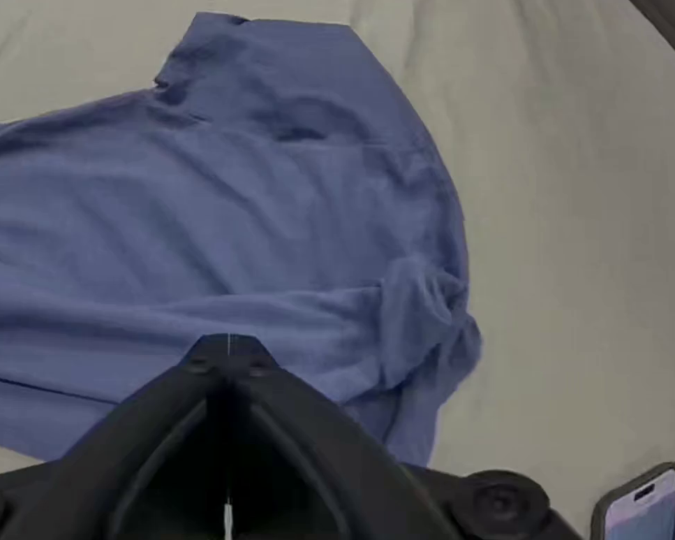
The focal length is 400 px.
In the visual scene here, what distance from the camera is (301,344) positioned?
0.586ft

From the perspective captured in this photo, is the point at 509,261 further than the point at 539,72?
No

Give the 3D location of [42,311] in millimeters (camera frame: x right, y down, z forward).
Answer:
(-146, 29, 164)

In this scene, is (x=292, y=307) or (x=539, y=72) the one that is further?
(x=539, y=72)

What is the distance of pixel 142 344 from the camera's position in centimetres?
16.9

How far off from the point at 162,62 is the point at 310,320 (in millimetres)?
302

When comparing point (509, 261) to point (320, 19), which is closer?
point (509, 261)

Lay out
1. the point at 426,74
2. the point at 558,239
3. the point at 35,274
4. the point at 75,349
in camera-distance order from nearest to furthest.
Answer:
the point at 75,349 → the point at 35,274 → the point at 558,239 → the point at 426,74

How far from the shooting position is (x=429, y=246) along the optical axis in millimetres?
242

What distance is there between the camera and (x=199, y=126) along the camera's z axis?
269mm

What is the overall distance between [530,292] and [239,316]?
0.18 m

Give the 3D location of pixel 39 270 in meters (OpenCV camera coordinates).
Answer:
(-0.192, 0.009, 0.212)

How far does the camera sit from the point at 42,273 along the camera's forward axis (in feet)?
0.69

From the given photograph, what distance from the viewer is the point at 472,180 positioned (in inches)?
11.00

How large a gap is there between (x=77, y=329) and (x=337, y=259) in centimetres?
13.2

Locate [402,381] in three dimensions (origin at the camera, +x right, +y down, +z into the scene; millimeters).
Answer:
(35, 57, 203)

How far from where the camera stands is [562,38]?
1.181ft

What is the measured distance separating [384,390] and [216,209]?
149mm

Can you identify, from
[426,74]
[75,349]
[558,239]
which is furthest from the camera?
[426,74]

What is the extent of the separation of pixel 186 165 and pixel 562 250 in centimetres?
27.4

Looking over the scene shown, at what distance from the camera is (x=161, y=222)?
236 millimetres

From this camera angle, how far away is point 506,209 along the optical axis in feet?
0.89

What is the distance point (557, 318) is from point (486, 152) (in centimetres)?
13.2
